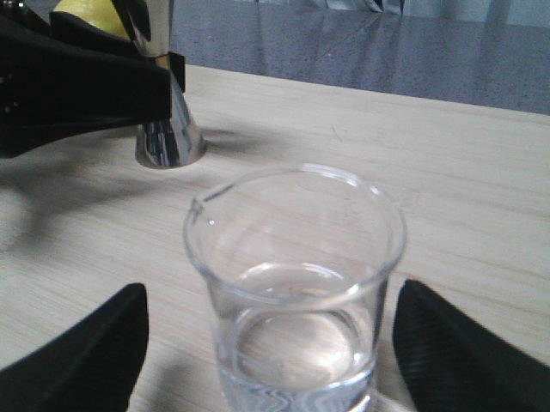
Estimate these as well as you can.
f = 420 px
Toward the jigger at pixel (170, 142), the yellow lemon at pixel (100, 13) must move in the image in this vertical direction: down.
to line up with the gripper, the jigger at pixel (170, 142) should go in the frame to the right.
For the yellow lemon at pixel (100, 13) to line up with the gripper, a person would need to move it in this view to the right.
